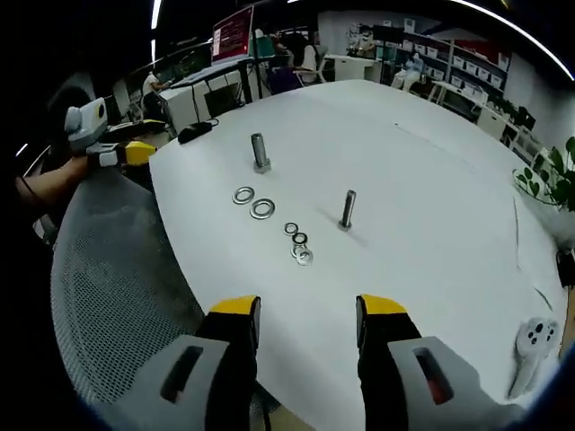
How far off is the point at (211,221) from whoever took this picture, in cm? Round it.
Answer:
Depth: 26 centimeters.
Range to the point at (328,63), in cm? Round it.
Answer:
Maybe 283 centimeters.
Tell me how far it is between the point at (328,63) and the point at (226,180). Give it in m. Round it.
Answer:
approx 3.91 meters
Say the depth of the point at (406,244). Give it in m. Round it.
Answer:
It's roughly 0.21 meters from the lens.
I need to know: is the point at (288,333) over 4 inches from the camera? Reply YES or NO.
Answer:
YES
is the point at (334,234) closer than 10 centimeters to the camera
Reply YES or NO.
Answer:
NO
